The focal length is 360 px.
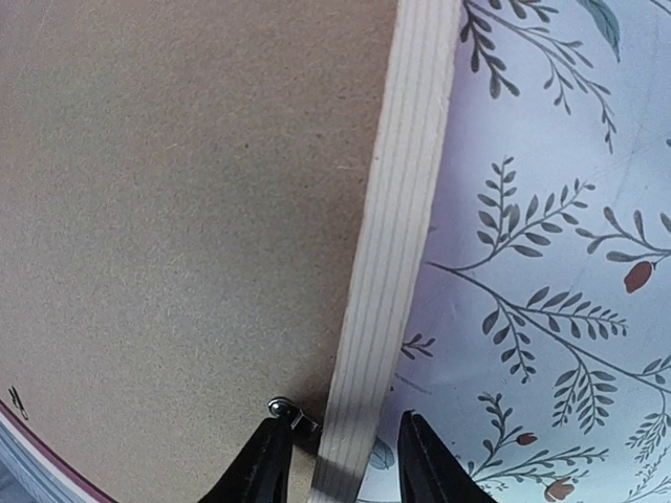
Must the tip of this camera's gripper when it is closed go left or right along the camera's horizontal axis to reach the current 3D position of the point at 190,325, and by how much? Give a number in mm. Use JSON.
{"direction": "left", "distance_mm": 47}

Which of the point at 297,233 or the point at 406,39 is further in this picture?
the point at 297,233

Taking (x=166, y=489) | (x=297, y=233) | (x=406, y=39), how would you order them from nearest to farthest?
(x=406, y=39) < (x=297, y=233) < (x=166, y=489)

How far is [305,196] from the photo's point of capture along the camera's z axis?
0.291ft

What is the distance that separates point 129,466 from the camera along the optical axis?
0.13 metres

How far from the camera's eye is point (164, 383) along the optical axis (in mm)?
110

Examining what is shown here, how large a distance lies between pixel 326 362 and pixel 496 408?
2.11 inches

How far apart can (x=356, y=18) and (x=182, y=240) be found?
78mm

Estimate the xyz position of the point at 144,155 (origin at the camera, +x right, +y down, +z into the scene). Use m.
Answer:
(-0.061, -0.030, 0.099)

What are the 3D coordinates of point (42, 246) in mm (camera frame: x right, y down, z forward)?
(-128, -1, 119)

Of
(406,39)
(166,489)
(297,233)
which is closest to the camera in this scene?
(406,39)

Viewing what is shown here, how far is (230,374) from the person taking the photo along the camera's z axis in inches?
4.01

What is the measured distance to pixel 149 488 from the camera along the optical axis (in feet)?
0.41

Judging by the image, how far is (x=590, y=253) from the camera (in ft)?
0.27

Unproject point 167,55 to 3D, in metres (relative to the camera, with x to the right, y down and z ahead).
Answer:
(-0.054, -0.062, 0.093)

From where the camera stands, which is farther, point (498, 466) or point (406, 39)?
point (498, 466)

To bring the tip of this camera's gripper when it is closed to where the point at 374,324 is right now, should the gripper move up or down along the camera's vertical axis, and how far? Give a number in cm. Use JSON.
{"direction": "up", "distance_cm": 3.5}

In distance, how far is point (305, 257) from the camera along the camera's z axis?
0.09m

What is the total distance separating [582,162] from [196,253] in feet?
0.36

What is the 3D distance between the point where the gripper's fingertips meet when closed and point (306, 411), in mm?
12

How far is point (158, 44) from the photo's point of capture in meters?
0.09

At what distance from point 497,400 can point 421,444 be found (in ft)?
0.11

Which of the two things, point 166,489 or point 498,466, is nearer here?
point 498,466

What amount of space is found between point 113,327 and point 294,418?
7.5cm

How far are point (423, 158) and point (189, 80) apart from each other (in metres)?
0.07

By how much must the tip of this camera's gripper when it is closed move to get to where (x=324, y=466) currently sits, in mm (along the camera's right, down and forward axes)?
(-5, 10, -3)

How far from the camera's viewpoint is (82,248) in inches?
4.39
